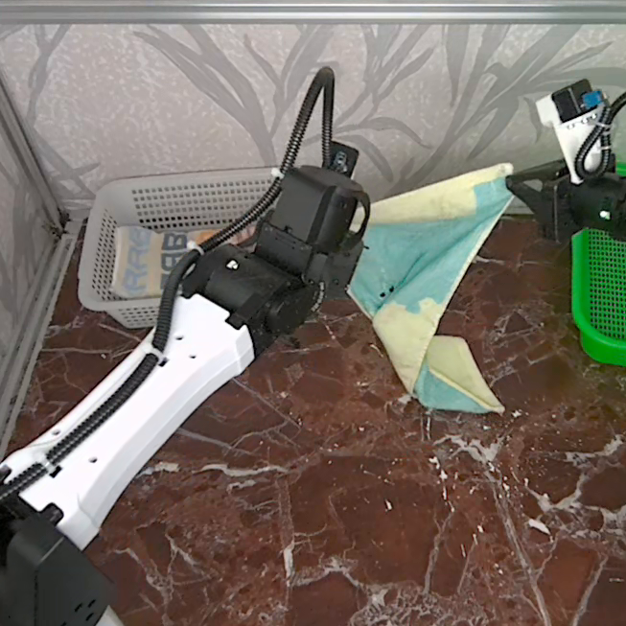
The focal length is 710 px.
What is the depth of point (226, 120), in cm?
113.6
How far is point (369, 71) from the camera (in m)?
1.077
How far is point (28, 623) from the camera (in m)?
0.435
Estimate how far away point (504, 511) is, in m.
0.904
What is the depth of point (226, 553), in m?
0.868
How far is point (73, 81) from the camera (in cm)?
107.4
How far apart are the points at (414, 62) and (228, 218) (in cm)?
40.2
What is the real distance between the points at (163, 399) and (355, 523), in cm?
49.3
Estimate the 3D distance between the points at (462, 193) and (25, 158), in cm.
75.6
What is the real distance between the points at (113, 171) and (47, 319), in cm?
27.6
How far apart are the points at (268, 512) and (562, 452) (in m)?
0.400
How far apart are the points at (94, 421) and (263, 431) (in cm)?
52.9
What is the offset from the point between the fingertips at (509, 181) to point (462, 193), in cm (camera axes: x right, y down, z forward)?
-5.2, 1.3, 0.0
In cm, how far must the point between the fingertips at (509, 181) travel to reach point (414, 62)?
36.1
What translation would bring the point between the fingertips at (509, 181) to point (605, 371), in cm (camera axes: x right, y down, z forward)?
19.3, 24.5, 25.0
